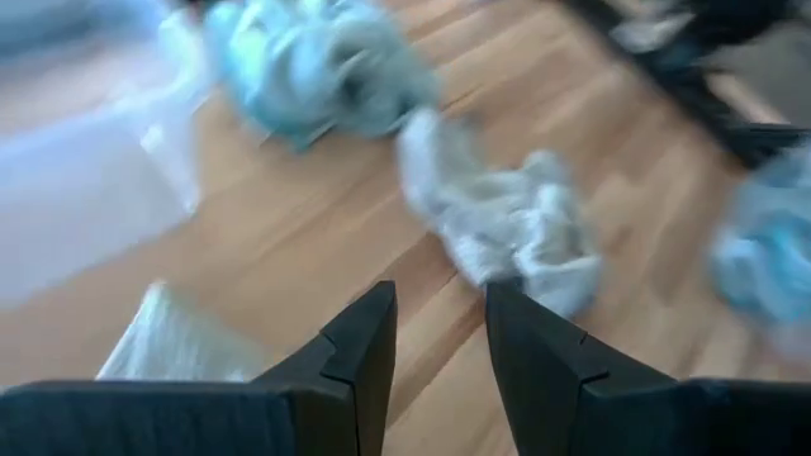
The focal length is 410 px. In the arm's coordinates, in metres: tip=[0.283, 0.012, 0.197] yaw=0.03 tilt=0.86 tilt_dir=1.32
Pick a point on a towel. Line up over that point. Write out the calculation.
Towel: pixel (325, 71)
Spot straight below the gripper: (334, 389)
Gap right in the image ≈ -0.034 m
Gap up in the image ≈ 0.227 m
Image right, in the arm's axes = (cos(yaw), sin(yaw)) = (cos(0.03), sin(0.03)) = (1.000, 0.030)
Image up, in the arm's axes = (-sin(yaw), cos(yaw)) = (-0.030, 1.000)
Move = gap right × image right + gap up × image up = -0.034 × (1.000, 0.030) + 0.227 × (-0.030, 1.000) = (-0.041, 0.226) m
Goal = tip + move = (0.283, 0.012) + (-0.041, 0.226) = (0.242, 0.238) m
Distance to move = √((-0.041)² + 0.226²) = 0.230 m
Lined up before the move (within 0.02 m)? 0.230 ≥ 0.02, so no
